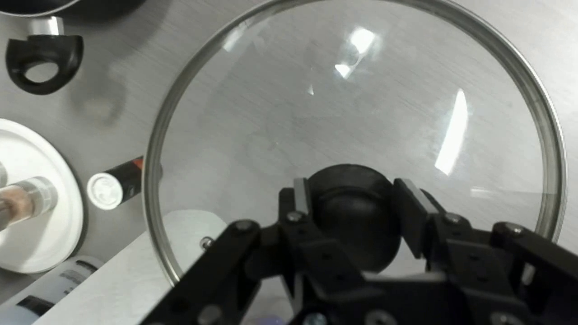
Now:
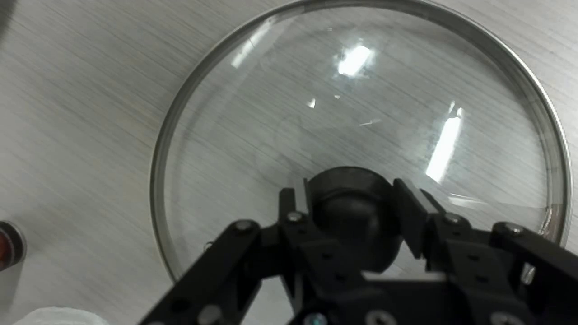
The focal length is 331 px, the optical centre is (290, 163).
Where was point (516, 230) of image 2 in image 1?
on the gripper
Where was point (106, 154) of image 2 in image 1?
[228, 110]
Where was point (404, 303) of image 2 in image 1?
on the gripper
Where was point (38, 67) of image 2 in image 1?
[184, 56]
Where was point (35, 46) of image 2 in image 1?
[182, 43]
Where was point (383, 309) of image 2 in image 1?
on the gripper
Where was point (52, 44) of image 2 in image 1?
[194, 41]
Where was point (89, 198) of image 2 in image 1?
[214, 138]
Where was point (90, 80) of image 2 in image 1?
[219, 64]
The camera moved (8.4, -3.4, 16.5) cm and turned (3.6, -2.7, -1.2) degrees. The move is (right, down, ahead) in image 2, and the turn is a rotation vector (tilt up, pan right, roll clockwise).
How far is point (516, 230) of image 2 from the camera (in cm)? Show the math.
Same point in image 1: it moves with the camera, so can't triangulate
Depth ≈ 11.7 cm
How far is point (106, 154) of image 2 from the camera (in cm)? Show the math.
Same point in image 1: (228, 110)
Lens distortion: small
With the camera's turn undone = (228, 110) rotated by (-3.6, 2.7, 1.2) degrees = (245, 130)
Disparity in x = 245 - 106 = 139 px
Pixels from centre = 245 - 290 = -45 px
Depth = (focal length · move right - pixels from centre · move ahead) / disparity = (331 · 8.4 - (-45) · 16.5) / 139 = (2780.4 - (-742.5)) / 139 = 3522.9 / 139 = 25.3 cm
